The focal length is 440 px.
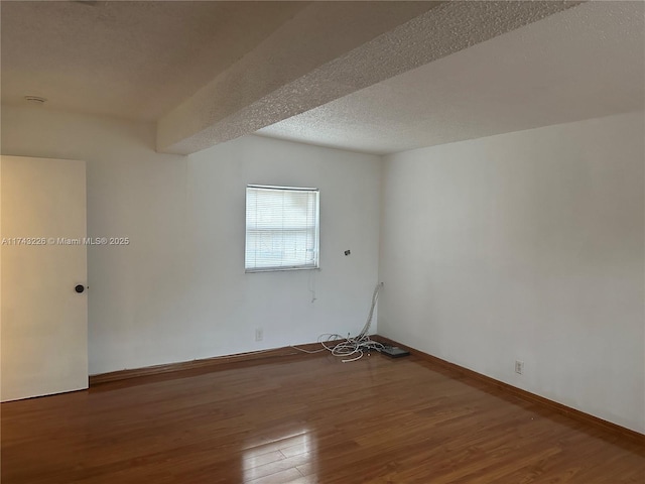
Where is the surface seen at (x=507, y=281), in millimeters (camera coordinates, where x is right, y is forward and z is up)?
(1665, 3938, -358)

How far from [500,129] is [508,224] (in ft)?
2.75

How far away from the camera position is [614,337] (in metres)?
3.19

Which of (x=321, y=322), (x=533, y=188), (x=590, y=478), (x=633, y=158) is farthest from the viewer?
(x=321, y=322)

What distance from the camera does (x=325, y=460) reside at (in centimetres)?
266

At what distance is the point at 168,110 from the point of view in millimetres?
3557

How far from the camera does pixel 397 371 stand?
432 centimetres

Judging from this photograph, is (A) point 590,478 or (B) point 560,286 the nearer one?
(A) point 590,478

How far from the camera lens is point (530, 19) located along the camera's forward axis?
1.32 metres

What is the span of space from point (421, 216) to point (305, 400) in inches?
94.1

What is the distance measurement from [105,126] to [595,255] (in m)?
4.11

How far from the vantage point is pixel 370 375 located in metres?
4.19

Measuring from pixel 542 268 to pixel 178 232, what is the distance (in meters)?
3.26

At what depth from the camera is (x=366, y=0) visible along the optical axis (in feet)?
4.95

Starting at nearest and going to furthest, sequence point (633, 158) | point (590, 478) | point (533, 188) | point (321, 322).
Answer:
1. point (590, 478)
2. point (633, 158)
3. point (533, 188)
4. point (321, 322)

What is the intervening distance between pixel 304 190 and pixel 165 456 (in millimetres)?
2987

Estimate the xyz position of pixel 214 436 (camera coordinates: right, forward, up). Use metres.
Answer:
(-0.72, 2.91, -1.29)

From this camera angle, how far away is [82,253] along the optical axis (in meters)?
3.58

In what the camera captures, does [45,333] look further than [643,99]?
Yes

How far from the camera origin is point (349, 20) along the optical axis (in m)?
1.60

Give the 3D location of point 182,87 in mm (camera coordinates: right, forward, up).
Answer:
(-926, 2902, 1027)

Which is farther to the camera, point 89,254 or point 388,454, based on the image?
point 89,254

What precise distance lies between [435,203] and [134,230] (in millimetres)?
3013
